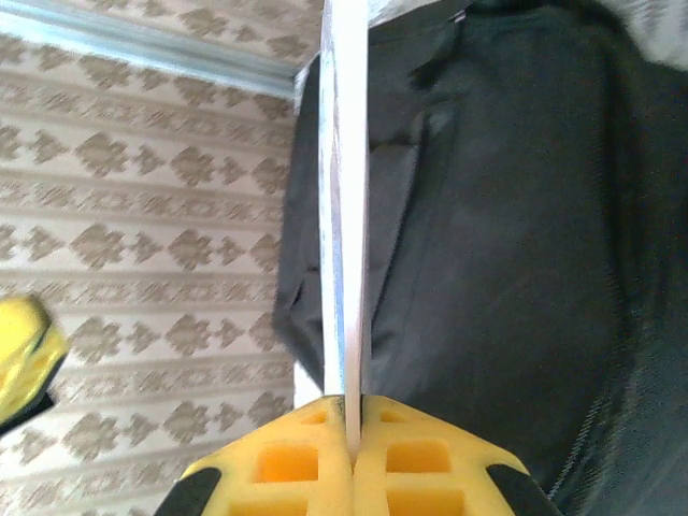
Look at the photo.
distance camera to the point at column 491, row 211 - 9.2 inches
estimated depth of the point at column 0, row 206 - 22.7 inches
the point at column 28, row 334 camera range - 6.2 inches
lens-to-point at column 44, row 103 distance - 23.9 inches
